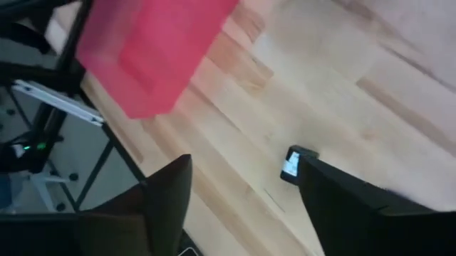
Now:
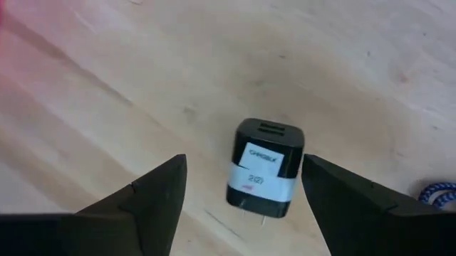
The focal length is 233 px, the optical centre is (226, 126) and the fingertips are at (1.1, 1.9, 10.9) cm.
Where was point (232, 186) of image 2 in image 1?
[284, 170]
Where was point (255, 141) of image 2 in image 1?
[297, 151]
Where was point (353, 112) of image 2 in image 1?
[342, 148]
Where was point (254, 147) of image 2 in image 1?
[296, 154]
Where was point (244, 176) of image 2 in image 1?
[290, 166]
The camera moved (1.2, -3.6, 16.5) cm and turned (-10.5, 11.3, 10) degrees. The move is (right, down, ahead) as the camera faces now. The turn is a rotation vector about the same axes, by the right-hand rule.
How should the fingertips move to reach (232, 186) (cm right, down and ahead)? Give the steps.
In image 1: (284, 170)
Lens distortion: small
Without the rotation = (284, 170) rotated by (10.5, -11.3, -10) degrees = (239, 120)
Disparity in y = 120 - 186 = -66 px
Pixels from centre = 120 - 126 = -6 px
Depth = (focal length × move down - pixels from centre × move ahead) / disparity = (233 × (-3.6) - (-6) × 16.5) / (-66) = (-838.8 - (-99)) / (-66) = -739.8 / (-66) = 11.2 cm
Right of the camera = (x - centre x) × depth / focal length = (232 - 226) × 11.2 / 233 = 0.3 cm
Down from the camera = (y - centre y) × depth / focal length = (186 - 126) × 11.2 / 233 = 2.9 cm
Offset = (right, down, depth) - fingertips = (0.3, 2.9, 11.2) - (1.1, 1.9, 10.9) = (-0.8, 1.0, 0.3) cm
Would closing now pinch that exact spot? maybe
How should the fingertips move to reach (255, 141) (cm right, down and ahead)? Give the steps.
In image 1: (297, 151)
Lens distortion: small
Without the rotation = (297, 151) rotated by (10.5, -11.3, -10) degrees = (249, 100)
Disparity in y = 100 - 141 = -41 px
Pixels from centre = 100 - 126 = -26 px
Depth = (focal length × move down - pixels from centre × move ahead) / disparity = (233 × (-3.6) - (-26) × 16.5) / (-41) = (-838.8 - (-429)) / (-41) = -409.8 / (-41) = 10.0 cm
Right of the camera = (x - centre x) × depth / focal length = (255 - 226) × 10.0 / 233 = 1.2 cm
Down from the camera = (y - centre y) × depth / focal length = (141 - 126) × 10.0 / 233 = 0.6 cm
Offset = (right, down, depth) - fingertips = (1.2, 0.6, 10.0) - (1.1, 1.9, 10.9) = (0.1, -1.3, -0.9) cm
Would closing now pinch that exact spot? maybe
